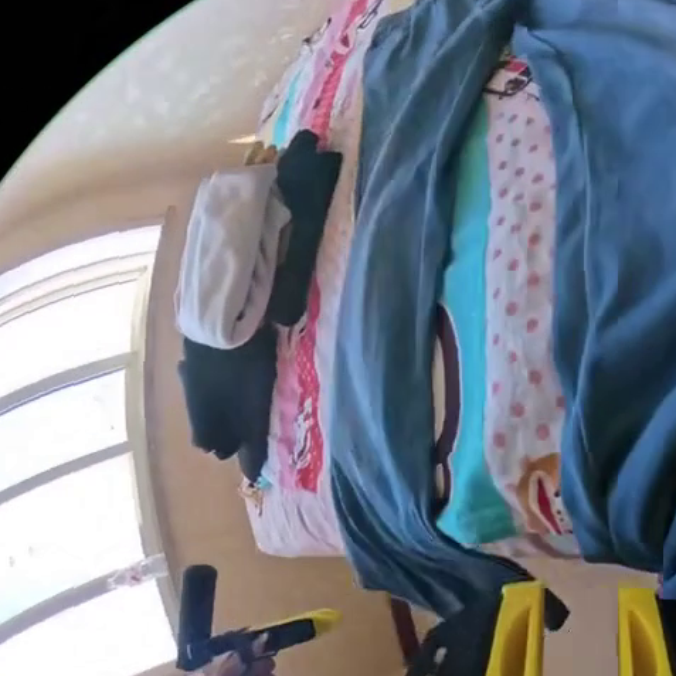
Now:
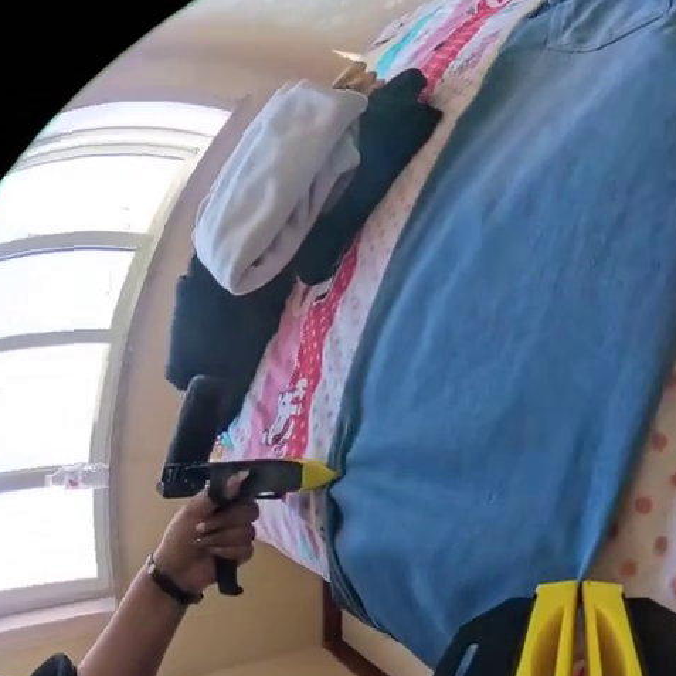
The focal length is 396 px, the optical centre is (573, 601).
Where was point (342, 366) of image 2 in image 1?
[333, 368]
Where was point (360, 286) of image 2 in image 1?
[328, 307]
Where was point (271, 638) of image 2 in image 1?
[355, 668]
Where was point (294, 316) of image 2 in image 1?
[286, 358]
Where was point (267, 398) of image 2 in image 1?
[285, 430]
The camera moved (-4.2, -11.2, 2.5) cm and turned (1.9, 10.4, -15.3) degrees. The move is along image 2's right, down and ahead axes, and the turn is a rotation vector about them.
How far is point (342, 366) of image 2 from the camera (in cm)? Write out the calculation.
In image 1: (333, 368)
Lens distortion: too large to triangulate
Estimated depth ≈ 31.7 cm
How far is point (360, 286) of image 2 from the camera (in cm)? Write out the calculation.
In image 1: (328, 307)
Lens distortion: too large to triangulate
Estimated depth ≈ 29.7 cm
